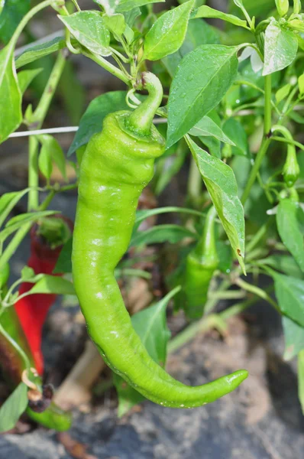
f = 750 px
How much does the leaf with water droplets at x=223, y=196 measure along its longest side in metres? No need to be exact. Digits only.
0.07

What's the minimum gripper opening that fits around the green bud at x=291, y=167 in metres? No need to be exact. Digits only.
0.01

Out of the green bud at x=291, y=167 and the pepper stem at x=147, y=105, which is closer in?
pepper stem

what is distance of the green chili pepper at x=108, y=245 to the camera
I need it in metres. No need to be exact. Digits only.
0.38

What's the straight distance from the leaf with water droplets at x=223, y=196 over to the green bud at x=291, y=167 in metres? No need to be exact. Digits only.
0.09

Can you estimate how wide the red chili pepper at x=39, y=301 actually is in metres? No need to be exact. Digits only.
0.03

